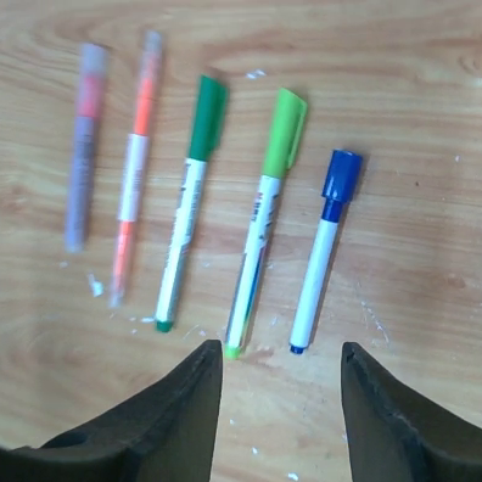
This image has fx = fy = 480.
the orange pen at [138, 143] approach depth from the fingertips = 14.8 cm
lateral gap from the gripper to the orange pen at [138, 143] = 7.5 cm to the left
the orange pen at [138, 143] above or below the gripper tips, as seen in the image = above
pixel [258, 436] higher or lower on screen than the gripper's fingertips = lower
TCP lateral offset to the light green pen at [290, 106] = 0.9 cm to the right
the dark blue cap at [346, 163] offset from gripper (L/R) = 3.5 cm to the right
